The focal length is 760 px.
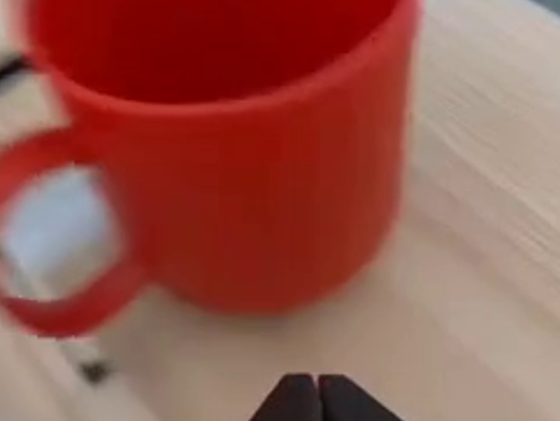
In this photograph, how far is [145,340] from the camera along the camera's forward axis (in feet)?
0.69

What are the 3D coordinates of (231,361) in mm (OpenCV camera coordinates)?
(-14, 42, 205)

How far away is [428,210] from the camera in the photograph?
229 mm

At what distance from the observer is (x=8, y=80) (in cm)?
50.8

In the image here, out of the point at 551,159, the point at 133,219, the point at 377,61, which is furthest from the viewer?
the point at 551,159

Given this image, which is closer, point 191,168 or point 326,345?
point 191,168

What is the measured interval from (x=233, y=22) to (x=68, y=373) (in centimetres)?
22.2

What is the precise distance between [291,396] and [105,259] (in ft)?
0.48

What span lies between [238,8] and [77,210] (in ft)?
0.27

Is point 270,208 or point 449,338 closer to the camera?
point 270,208

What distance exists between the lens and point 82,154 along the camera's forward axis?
173 mm

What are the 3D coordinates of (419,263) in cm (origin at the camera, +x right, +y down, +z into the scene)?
(4.0, 1.6, 21.8)

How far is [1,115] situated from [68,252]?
29.1 centimetres

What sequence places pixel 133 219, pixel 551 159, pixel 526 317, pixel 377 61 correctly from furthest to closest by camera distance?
pixel 551 159
pixel 526 317
pixel 133 219
pixel 377 61

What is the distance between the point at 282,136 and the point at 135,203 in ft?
0.14

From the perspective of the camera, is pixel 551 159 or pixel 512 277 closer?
pixel 512 277

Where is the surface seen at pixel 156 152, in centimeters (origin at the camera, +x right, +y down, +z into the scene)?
(-2.5, -1.1, 15.4)

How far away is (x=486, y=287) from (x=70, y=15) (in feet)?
0.43

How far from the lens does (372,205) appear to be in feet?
0.65

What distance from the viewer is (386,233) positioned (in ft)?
0.72

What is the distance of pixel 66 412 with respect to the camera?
0.36 metres

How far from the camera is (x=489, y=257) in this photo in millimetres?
218

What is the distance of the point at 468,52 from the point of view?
0.874 ft
